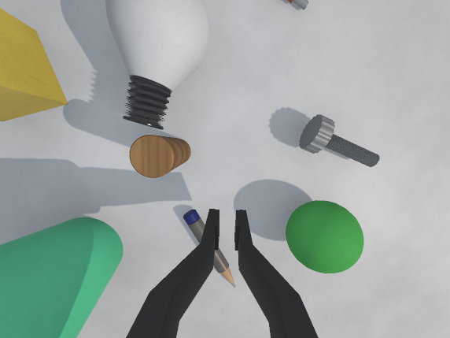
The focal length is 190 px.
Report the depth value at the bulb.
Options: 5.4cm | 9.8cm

9.8cm

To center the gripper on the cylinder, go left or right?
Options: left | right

left

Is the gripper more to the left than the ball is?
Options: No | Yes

Yes

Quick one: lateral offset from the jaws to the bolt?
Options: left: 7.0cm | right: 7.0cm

right: 7.0cm

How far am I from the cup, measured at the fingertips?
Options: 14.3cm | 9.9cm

9.9cm

